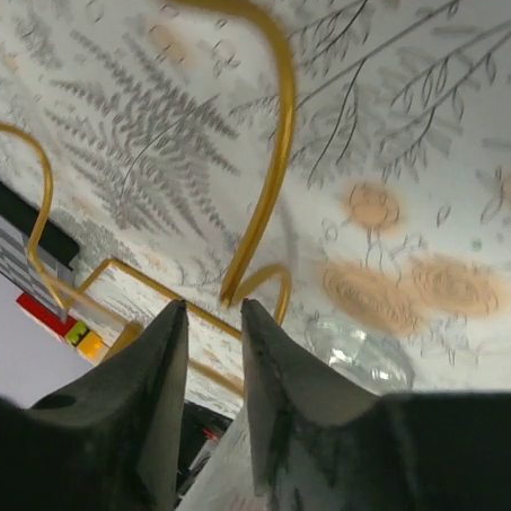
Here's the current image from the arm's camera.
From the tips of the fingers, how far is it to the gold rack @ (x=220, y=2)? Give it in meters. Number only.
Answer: 0.084
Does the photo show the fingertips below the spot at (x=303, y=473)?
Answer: no
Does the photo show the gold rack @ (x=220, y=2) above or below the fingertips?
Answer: above
